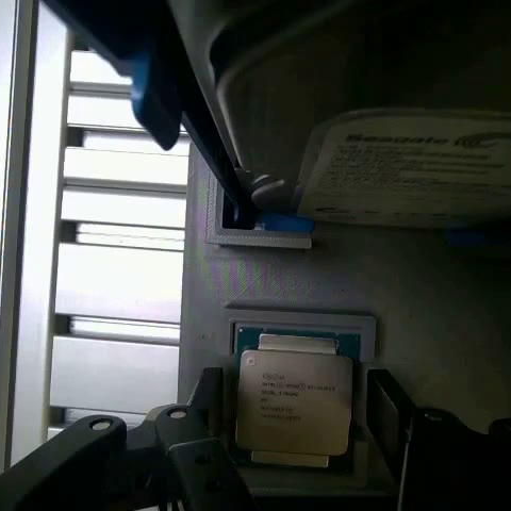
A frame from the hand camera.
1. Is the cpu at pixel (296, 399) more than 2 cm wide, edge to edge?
yes
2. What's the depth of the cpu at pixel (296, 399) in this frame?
It's 15.0 cm away.
